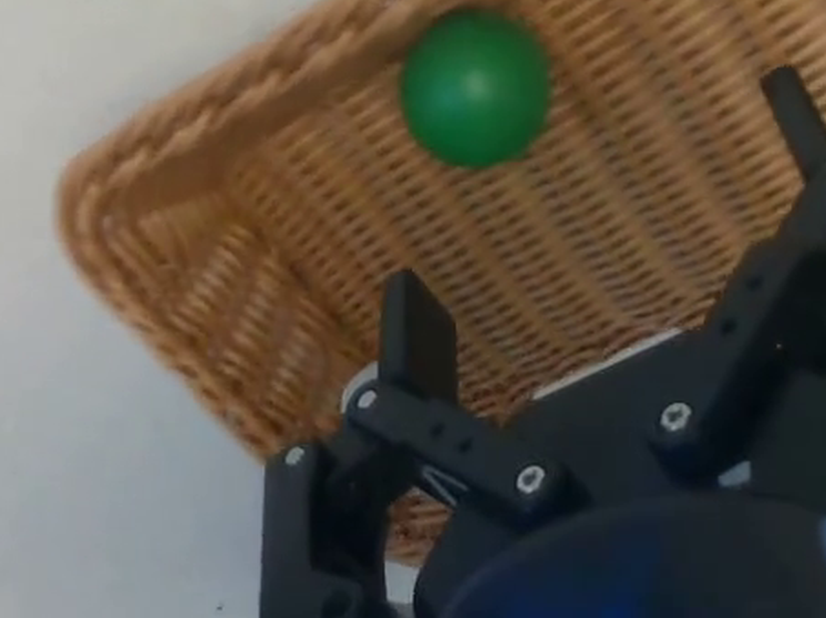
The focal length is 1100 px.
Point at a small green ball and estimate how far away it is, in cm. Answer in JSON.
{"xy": [474, 84], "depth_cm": 29.7}
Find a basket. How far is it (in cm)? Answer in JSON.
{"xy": [243, 219], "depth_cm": 38.2}
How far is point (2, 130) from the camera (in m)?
0.388
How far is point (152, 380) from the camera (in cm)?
45.7
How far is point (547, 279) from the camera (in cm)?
38.5
